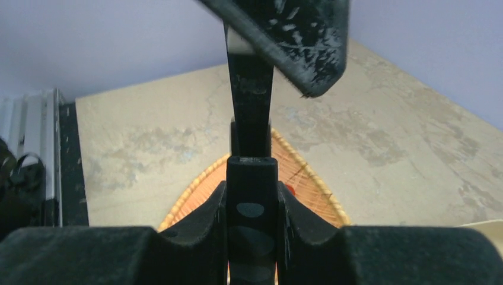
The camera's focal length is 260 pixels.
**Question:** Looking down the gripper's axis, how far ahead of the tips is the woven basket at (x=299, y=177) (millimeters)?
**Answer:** Something like 132 mm.

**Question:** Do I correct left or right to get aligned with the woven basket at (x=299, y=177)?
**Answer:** The answer is right.

